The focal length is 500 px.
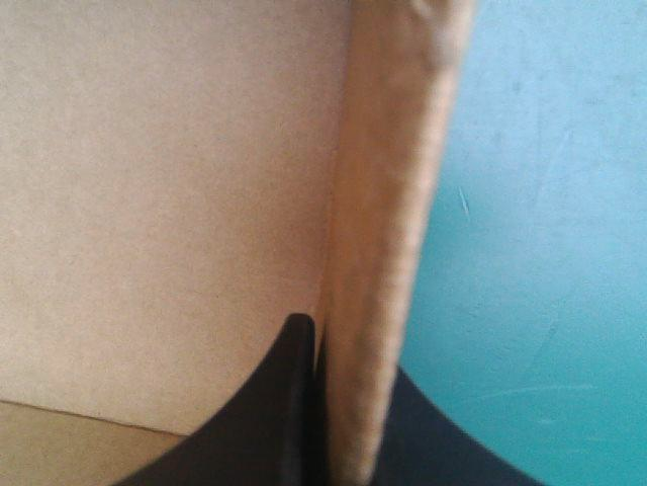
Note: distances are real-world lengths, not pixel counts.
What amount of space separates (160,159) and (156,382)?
0.269ft

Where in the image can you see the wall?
(389, 203)

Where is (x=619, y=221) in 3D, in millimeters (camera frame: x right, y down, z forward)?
(92, 1, 156)

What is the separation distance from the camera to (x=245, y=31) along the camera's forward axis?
0.148 metres

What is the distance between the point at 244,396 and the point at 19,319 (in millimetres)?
137

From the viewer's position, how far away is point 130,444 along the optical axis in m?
0.185

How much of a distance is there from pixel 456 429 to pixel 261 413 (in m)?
0.029

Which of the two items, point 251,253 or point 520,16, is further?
point 251,253

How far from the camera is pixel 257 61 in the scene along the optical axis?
0.150 m

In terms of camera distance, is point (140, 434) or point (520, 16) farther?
point (140, 434)

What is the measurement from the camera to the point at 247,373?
0.179 metres

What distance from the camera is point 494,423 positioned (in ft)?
0.584

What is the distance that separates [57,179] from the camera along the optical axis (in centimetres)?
16.5

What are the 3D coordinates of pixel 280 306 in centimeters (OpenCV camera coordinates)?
(-1.4, 3.0, 17.1)

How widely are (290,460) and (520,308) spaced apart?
12.3 centimetres

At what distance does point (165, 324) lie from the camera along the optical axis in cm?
17.6

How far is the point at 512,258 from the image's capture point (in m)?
0.161
